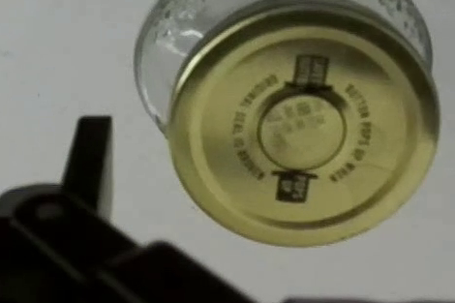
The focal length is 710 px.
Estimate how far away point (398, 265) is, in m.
0.39
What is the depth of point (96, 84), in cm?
36.0
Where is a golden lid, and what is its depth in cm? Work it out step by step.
Location: (301, 131)
Opposite edges: (211, 215), (393, 32)
Size in pixels = √((393 - 211)² + (215 - 32)²) = 258 px
Physical size ≈ 6.3 cm
Distance from the camera = focal length × physical size / size in pixels = 710 × 6.3 / 258 = 17.3 cm
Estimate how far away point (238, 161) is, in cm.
17.3
